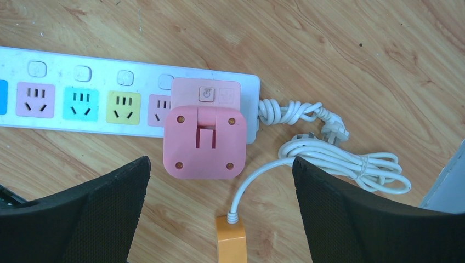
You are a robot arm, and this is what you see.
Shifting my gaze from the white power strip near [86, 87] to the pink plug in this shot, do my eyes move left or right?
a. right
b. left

a. right

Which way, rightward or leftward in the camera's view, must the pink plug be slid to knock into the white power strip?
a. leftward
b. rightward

a. leftward

